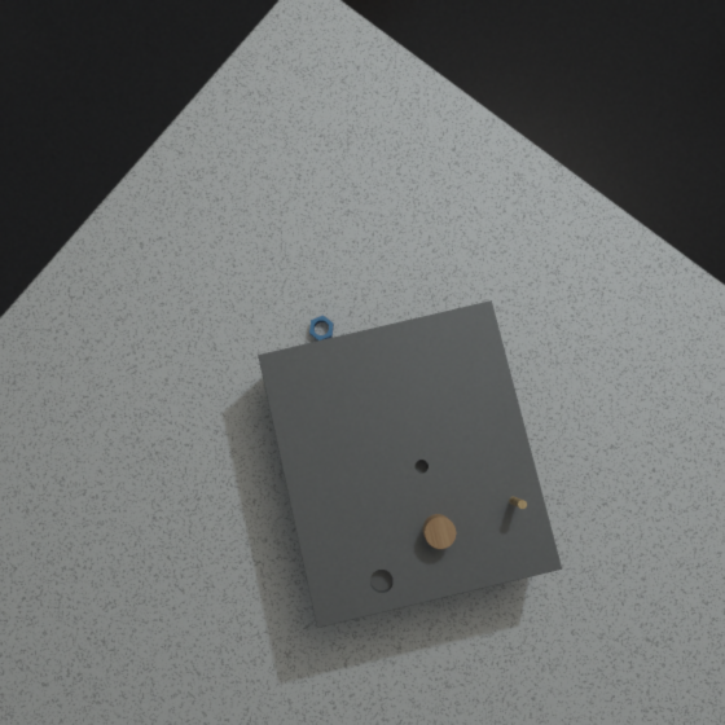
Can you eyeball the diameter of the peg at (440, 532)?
0.7 inches
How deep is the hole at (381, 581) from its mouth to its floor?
0.3 inches
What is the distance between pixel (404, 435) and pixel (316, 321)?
4.6 inches
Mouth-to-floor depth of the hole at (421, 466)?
0.4 inches
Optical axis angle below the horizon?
83°
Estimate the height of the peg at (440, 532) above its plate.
0.6 inches
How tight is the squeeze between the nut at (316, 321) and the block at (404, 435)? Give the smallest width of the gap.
0.4 inches
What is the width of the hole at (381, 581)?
0.5 inches
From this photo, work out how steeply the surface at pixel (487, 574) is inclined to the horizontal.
0°
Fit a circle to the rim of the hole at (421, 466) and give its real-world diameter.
0.3 inches
